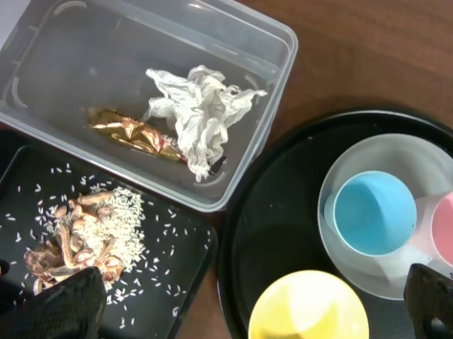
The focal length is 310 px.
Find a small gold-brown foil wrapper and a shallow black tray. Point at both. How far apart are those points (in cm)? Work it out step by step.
Small gold-brown foil wrapper: pixel (133, 133), depth ≈ 33.8 cm
Shallow black tray: pixel (270, 240), depth ≈ 36.1 cm
Gap across the image ≈ 19.4 cm
Depth gap = 36.1 - 33.8 = 2.3 cm
Straight-line distance = √(gap across the image² + depth gap²) = √(19.4² + 2.3²) = 19.5 cm
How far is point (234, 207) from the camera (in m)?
0.352
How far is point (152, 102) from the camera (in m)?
0.349
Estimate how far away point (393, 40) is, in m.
0.405
